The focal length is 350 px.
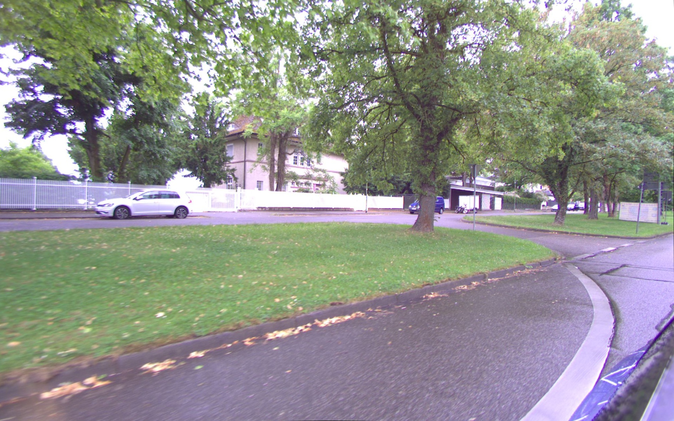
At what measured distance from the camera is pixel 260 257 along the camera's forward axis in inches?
293

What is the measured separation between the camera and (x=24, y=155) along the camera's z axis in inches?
1228

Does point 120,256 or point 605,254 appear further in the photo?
point 605,254

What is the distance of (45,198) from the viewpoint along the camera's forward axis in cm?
1808

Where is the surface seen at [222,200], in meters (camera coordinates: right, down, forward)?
(-7.87, -0.39, 24.86)

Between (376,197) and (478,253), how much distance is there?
27.5m

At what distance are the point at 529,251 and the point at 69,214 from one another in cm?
1935

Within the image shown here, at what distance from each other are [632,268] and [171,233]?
39.5 feet

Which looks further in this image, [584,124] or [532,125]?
[584,124]

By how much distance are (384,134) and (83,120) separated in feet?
55.3

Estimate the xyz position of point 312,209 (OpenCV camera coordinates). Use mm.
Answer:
(-1702, 232, 29982)

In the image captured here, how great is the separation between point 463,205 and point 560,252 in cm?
3109

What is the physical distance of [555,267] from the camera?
30.1ft

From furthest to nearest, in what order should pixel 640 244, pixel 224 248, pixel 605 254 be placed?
pixel 640 244 > pixel 605 254 > pixel 224 248

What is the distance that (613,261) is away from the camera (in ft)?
32.9

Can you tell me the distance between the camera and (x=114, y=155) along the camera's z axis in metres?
29.0

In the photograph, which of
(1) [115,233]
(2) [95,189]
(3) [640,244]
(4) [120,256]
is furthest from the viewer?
(2) [95,189]

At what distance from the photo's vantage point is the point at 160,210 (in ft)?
55.6

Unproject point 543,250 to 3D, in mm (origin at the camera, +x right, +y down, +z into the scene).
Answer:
(6502, 1310, 10747)

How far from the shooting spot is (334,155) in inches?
1653

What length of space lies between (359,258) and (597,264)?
6831 millimetres

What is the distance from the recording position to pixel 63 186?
18.4 m

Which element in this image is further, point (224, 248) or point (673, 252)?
point (673, 252)
